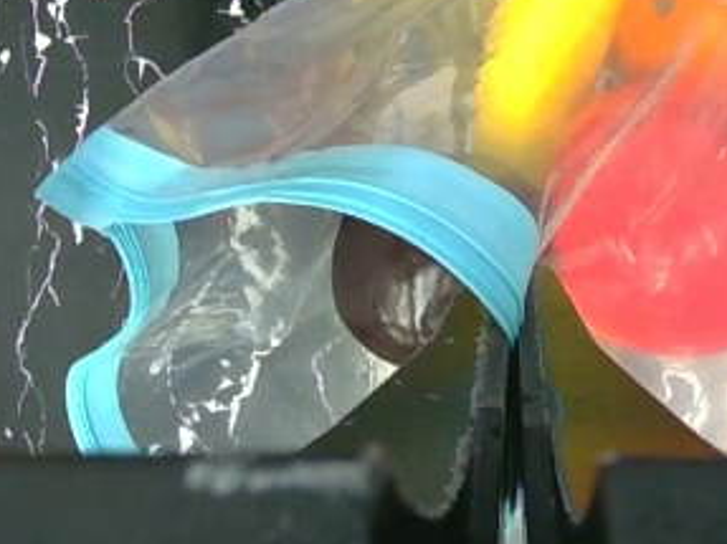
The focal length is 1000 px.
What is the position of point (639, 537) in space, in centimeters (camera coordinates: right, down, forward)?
(0.9, 0.9, 3.4)

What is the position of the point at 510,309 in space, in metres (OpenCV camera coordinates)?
(0.018, 0.005, 0.123)

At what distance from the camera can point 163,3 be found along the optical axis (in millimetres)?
438

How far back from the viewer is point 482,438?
0.284 ft

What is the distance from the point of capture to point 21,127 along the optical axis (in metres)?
0.47

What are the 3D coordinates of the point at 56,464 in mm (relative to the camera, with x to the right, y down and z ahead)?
(-10, 7, 37)

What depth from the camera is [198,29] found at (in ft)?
1.42

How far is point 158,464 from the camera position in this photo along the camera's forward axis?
36 millimetres

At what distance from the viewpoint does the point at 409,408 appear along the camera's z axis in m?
0.09

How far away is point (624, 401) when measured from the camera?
91 millimetres

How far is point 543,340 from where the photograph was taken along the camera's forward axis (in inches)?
4.31

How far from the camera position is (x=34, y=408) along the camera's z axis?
499mm
